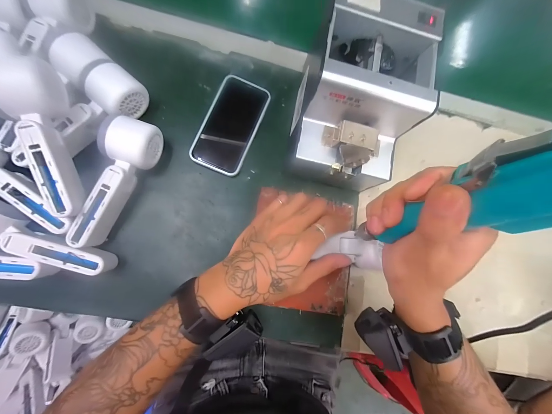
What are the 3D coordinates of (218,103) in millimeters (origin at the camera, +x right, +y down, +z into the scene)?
(-84, -152, 344)

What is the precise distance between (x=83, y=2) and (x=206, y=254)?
0.365 metres

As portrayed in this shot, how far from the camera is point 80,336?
0.538 metres

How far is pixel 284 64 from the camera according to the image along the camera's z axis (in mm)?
375

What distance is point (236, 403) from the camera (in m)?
0.347

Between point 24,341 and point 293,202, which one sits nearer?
point 293,202

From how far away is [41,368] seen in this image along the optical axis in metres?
0.491

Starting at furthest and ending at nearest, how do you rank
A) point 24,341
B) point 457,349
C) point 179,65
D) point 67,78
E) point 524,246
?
point 24,341
point 524,246
point 179,65
point 67,78
point 457,349

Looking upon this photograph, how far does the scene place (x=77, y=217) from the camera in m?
0.266

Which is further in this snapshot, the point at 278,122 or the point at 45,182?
the point at 278,122

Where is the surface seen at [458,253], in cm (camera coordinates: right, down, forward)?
(13.1, 3.3, 16.7)

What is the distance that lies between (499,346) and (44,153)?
64.6 cm

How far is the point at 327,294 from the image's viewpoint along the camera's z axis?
11.63 inches

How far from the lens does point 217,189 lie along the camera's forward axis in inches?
13.20

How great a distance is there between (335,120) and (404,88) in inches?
3.06

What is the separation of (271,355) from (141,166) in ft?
1.228

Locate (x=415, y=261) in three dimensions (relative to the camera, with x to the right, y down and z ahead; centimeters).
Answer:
(10.6, 4.1, 17.7)

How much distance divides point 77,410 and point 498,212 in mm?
381

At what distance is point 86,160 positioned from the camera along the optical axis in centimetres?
31.7

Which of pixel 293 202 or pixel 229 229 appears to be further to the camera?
pixel 229 229

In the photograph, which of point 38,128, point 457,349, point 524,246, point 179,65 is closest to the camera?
point 457,349

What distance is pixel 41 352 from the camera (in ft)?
1.603

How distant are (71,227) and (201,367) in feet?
0.989
